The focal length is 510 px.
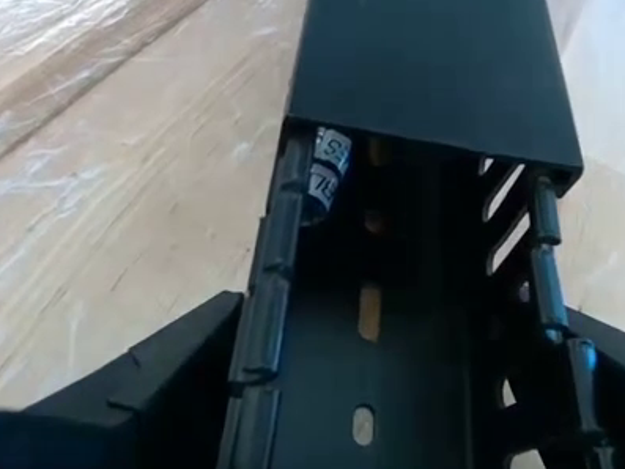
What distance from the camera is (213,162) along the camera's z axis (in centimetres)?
13.1

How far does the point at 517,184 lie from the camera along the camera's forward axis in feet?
0.286

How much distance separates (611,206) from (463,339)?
6.8 centimetres

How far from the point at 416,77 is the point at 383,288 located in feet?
0.137

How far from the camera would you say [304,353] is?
0.098m

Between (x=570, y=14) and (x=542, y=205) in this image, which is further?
(x=570, y=14)

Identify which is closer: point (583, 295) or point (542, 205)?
point (542, 205)

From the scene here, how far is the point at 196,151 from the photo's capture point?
132mm

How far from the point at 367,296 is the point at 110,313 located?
0.055 metres

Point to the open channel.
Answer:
[410,266]

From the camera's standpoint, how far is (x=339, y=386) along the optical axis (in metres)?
0.096

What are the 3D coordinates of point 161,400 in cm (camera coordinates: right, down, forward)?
(-1.8, 2.0, 6.3)

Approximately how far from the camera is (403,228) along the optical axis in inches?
4.26

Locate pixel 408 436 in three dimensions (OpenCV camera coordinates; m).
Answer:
(0.018, 0.037, 0.094)

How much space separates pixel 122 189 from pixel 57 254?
0.021 metres

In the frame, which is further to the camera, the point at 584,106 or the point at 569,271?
the point at 584,106

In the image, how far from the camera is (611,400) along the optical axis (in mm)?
68

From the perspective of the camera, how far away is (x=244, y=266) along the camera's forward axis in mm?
118
